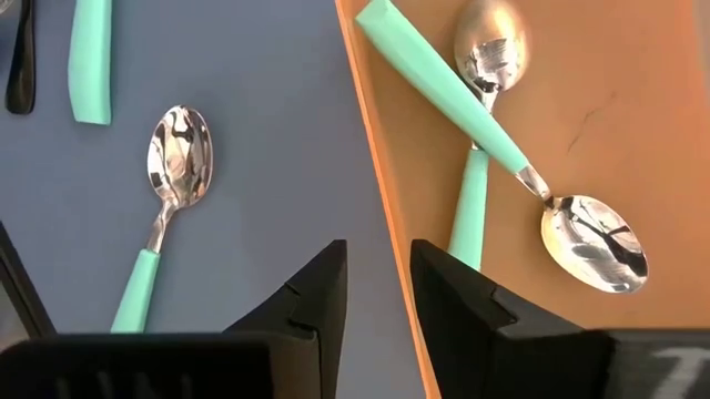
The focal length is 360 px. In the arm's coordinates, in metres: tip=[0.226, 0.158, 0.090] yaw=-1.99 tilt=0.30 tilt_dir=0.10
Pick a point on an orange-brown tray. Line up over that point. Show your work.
Orange-brown tray: pixel (655, 133)
Spot straight below the gripper: (398, 216)
Gap right in the image ≈ 0.135 m
Gap up in the image ≈ 0.047 m
Image right, in the arm's axes = (cos(yaw), sin(yaw)) = (cos(-1.99), sin(-1.99)) = (-0.407, -0.913)
Image up, in the arm's axes = (-sin(yaw), cos(yaw)) = (0.913, -0.407)
Move = gap right · image right + gap up · image up = 0.135 · (-0.407, -0.913) + 0.047 · (0.913, -0.407) = (-0.012, -0.142) m
Target = tip + move = (0.226, 0.158) + (-0.012, -0.142) = (0.214, 0.016) m
Length of the move = √((-0.012)² + (-0.142)²) = 0.143 m
Lined up before moving (within 0.02 m)? 0.143 ≥ 0.02, so no
